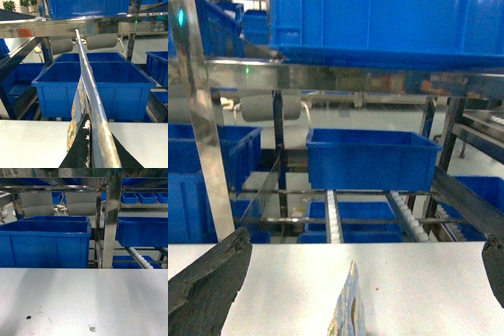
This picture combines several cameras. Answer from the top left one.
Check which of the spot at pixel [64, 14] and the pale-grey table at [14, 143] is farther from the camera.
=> The spot at pixel [64, 14] is deeper.
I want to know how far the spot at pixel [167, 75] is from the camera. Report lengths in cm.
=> 88.4 cm, roughly.
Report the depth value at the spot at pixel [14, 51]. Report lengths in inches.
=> Maybe 29.9 in.
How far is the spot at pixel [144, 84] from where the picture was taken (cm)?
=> Roughly 52.0 cm from the viewpoint.
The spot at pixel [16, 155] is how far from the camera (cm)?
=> Maybe 42.7 cm.
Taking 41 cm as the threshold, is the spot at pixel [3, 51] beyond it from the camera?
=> Yep.
